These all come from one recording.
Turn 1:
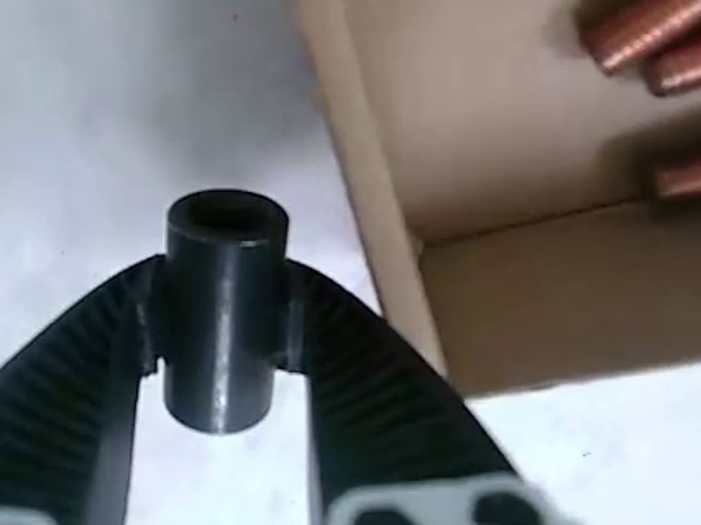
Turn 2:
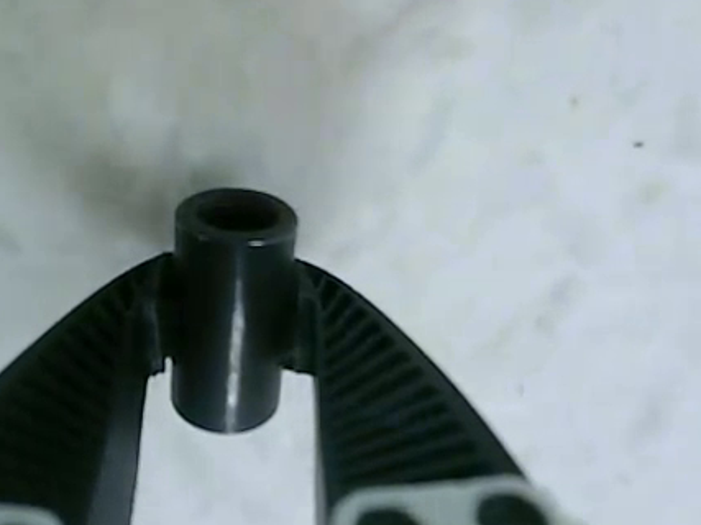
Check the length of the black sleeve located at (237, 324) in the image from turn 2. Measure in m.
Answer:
That's around 0.040 m.
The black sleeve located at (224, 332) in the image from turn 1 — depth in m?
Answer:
The depth is 0.116 m.
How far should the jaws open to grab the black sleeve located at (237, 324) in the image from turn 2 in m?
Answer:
About 0.021 m, judging by the image.
